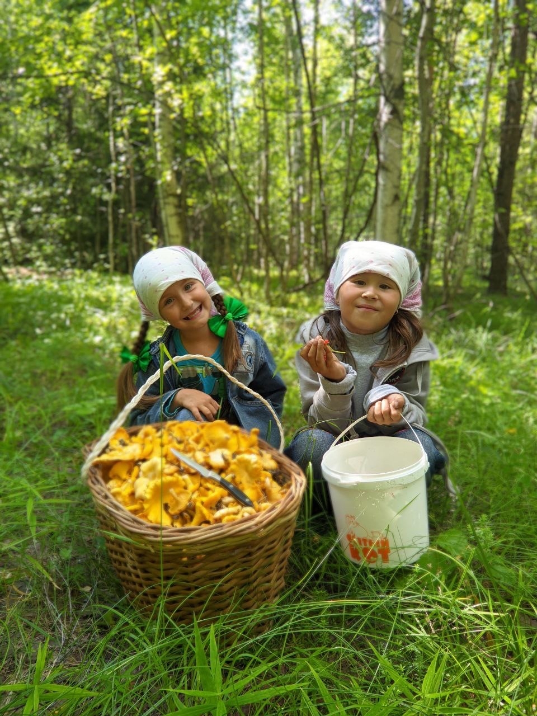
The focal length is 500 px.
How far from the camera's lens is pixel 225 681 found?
128 centimetres

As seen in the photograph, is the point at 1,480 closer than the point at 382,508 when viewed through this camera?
No

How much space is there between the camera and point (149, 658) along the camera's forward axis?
4.03ft

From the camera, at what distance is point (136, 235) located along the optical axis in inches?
561

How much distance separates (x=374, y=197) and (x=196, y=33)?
4402 millimetres

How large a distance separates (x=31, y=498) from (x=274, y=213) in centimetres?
1421

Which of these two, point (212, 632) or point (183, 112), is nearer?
point (212, 632)

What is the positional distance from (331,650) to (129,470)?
0.82 metres

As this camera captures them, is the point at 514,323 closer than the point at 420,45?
No

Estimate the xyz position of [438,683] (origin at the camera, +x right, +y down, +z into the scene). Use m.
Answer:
(0.40, 0.76, 1.16)

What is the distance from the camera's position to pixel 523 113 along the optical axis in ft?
31.2

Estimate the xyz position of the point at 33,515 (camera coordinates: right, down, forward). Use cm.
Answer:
(-80, 54, 169)

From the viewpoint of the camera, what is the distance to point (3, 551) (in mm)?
1701

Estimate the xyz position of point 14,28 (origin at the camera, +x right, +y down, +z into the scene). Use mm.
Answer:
(-6235, -8104, 12172)

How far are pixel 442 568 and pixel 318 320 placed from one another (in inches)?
42.8

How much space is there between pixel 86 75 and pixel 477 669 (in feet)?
23.4

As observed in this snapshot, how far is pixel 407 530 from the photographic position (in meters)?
1.64

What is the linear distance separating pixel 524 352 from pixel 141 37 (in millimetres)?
6557

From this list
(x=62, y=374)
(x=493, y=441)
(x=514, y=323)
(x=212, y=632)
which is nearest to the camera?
(x=212, y=632)

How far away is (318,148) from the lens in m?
4.38

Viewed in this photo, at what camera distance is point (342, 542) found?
172cm

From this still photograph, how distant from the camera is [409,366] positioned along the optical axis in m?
2.07

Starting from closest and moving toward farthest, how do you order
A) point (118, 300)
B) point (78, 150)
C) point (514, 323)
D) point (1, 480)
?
point (1, 480) < point (514, 323) < point (118, 300) < point (78, 150)
